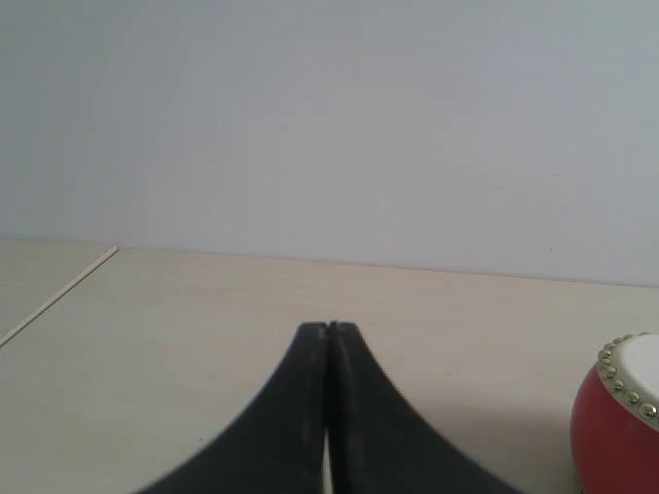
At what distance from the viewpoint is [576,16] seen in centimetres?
55.8

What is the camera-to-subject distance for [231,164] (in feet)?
2.184

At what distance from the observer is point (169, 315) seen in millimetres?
572

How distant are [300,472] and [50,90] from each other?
709 mm

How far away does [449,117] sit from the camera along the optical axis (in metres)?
0.615

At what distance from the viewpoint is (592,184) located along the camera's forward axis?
24.93 inches

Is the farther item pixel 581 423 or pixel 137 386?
pixel 137 386

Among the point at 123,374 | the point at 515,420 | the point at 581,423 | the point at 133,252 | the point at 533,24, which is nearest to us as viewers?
the point at 581,423

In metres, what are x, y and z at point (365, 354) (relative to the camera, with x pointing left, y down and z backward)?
(-0.007, 0.025, -0.099)

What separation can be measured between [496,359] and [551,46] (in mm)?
350

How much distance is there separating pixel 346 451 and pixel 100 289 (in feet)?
2.040

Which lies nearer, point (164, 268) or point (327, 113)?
point (327, 113)

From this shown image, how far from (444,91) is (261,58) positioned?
0.222 meters

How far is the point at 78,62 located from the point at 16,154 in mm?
165

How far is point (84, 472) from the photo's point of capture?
36.8 centimetres

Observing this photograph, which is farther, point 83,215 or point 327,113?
point 83,215

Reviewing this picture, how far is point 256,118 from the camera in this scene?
2.092 ft

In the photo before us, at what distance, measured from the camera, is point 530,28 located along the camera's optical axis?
0.567 metres

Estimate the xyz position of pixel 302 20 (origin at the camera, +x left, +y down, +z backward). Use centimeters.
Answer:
(2.9, -23.5, -58.5)

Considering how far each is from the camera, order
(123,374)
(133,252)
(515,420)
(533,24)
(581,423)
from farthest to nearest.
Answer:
(133,252) > (533,24) > (123,374) > (515,420) > (581,423)

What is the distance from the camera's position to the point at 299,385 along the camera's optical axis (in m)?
0.086

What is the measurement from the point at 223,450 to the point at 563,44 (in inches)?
24.36

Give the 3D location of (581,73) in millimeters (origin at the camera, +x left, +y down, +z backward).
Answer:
(-289, -171, -582)
